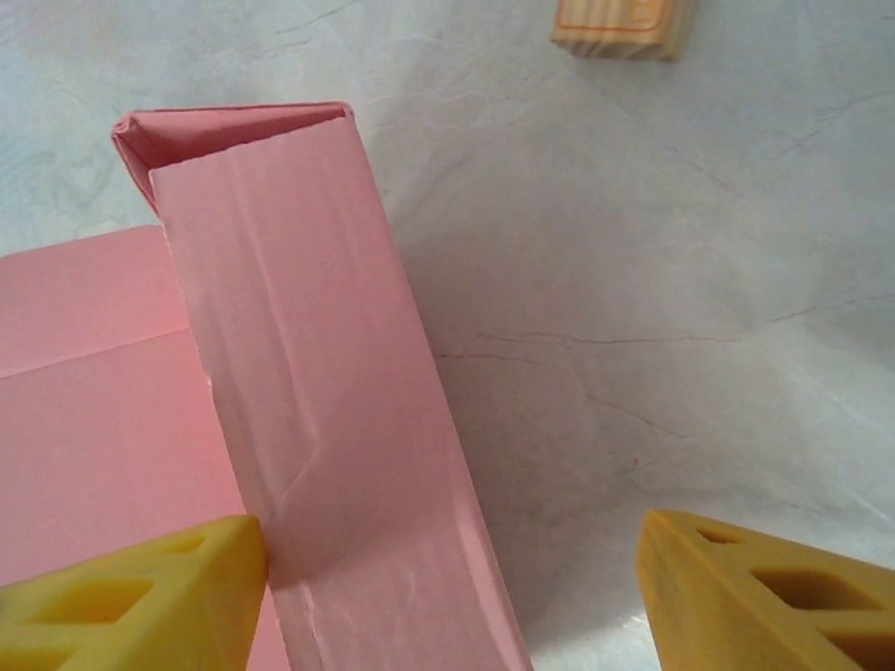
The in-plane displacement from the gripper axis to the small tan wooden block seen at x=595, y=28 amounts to 3.5 cm right and 8.1 cm up.
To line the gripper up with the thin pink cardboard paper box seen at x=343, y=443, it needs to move 1.9 cm left.
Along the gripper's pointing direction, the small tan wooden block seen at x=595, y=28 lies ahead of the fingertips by 8.1 cm.
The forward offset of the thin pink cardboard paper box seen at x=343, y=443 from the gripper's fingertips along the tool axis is 1.0 cm.
